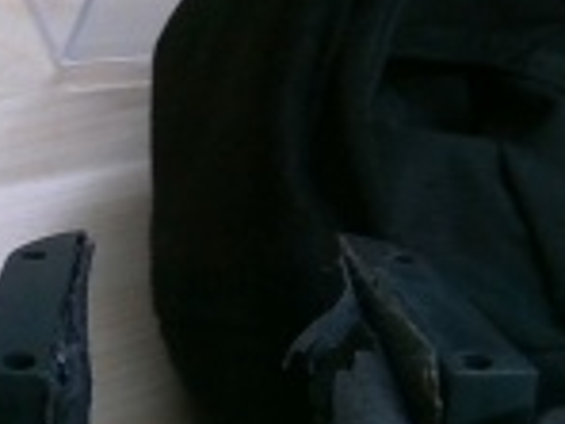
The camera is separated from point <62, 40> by 22.2 centimetres.
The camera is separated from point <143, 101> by 22.6 centimetres.
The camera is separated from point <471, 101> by 21.9 centimetres.
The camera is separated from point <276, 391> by 12.8 centimetres.
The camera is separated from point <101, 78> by 22.2 centimetres.
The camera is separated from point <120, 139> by 21.4 centimetres.
